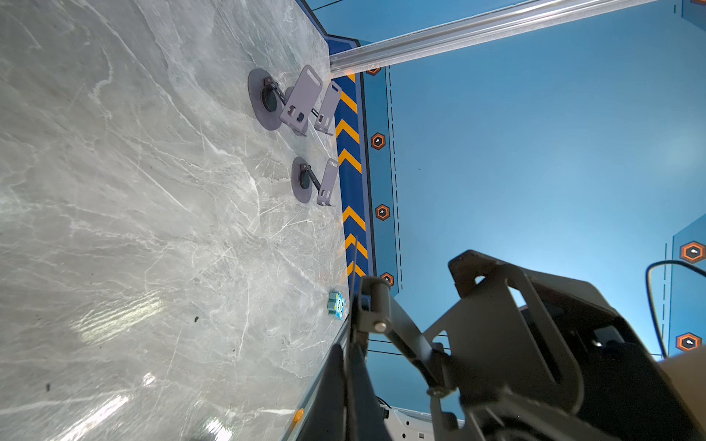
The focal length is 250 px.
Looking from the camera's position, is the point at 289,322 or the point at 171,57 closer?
the point at 171,57

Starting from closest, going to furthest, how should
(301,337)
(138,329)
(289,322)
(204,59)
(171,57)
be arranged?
(138,329) → (171,57) → (204,59) → (289,322) → (301,337)

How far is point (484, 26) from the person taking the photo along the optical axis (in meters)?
0.563

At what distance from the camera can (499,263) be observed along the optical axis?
12.0 cm

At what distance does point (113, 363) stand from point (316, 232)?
346mm

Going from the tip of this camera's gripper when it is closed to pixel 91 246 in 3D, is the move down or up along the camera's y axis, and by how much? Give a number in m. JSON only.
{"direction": "up", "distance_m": 0.031}

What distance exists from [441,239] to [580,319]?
585 mm

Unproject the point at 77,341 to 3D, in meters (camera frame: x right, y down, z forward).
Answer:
(-0.173, 0.076, 0.160)

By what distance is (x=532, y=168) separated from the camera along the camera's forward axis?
59.0 cm

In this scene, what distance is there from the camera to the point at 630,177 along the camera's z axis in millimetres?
539

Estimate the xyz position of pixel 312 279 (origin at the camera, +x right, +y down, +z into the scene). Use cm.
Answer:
(-6.2, 11.3, 47.3)

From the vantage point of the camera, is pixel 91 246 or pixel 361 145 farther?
pixel 361 145

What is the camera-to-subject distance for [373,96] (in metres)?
0.679

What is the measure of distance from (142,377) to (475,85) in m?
0.757

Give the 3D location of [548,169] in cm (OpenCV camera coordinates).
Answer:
(47.9, -10.4, 58.1)

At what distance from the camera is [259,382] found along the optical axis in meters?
0.323

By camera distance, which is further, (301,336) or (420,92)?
(420,92)

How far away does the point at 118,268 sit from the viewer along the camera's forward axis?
18.2 cm

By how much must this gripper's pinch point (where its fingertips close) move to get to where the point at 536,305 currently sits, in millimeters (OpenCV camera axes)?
(79, -16, 7)

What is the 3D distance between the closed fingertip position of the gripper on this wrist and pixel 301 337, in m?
0.367

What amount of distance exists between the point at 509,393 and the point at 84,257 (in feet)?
0.808

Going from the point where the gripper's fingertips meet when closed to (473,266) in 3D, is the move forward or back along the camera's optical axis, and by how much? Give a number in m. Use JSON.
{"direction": "forward", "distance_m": 0.030}

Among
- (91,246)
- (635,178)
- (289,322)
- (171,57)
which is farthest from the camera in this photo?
(635,178)

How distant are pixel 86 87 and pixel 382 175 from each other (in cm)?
60.4

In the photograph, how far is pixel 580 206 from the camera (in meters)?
0.572

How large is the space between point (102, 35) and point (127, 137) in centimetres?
6.6

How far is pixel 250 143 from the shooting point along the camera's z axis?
12.68 inches
